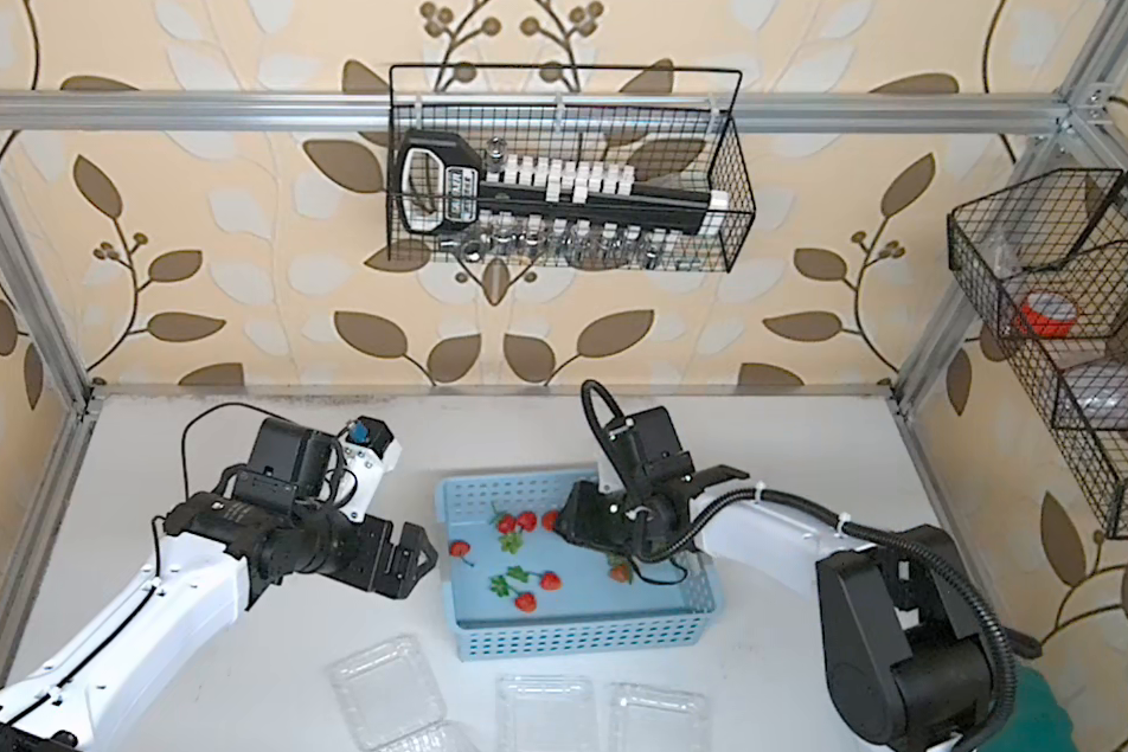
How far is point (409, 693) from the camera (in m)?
0.95
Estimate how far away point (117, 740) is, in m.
0.49
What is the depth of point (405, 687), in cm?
95.1
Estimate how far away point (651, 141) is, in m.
0.96
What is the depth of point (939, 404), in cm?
122.0
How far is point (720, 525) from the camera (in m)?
0.72
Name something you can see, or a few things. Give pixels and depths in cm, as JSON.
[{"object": "black white tool set", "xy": [492, 205], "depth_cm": 87.4}, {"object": "red tape roll", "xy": [1043, 315], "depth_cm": 82.8}]
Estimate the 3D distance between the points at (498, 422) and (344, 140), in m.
0.45
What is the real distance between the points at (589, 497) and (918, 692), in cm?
42.7
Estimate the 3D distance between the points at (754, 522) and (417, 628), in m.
0.41
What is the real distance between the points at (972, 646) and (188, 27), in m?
0.89
